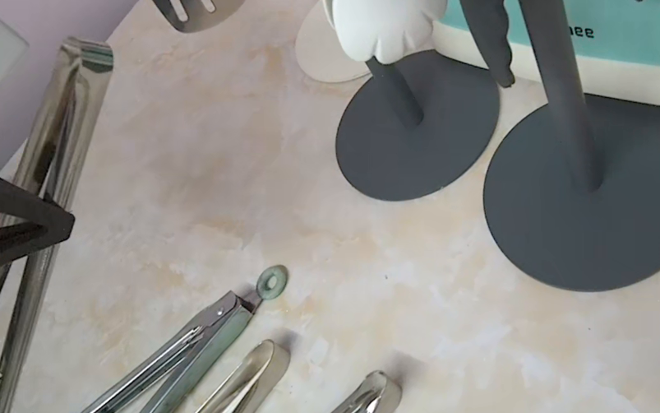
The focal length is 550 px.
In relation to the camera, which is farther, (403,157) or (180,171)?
(180,171)

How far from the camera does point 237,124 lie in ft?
1.817

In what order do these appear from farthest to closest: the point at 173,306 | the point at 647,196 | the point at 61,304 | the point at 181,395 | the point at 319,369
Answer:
the point at 61,304
the point at 173,306
the point at 181,395
the point at 319,369
the point at 647,196

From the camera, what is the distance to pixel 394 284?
0.379 m

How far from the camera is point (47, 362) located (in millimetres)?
514

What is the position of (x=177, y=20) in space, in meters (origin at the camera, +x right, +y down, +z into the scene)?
(-0.075, -0.090, 0.300)

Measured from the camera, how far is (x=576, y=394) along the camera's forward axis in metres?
0.285

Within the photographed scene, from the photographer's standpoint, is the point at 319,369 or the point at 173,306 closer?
the point at 319,369

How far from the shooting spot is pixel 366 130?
0.456 metres

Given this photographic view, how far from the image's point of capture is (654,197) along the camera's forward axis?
30.7 centimetres

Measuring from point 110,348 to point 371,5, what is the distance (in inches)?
14.94

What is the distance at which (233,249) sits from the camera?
471 millimetres

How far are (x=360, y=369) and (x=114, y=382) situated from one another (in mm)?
209

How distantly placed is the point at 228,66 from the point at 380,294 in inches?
13.10

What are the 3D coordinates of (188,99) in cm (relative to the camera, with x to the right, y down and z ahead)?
(-14.2, -10.7, 61.6)

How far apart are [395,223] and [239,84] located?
25.9 cm

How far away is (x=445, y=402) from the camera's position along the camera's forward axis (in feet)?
1.056

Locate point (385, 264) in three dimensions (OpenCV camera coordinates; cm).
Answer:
(4.1, 3.7, 39.0)

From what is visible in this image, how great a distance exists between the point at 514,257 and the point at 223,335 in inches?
8.37

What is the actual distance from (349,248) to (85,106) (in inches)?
7.32

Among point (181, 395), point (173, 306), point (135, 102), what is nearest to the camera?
point (181, 395)

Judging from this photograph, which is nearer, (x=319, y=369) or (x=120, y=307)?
(x=319, y=369)

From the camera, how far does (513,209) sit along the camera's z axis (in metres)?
0.354
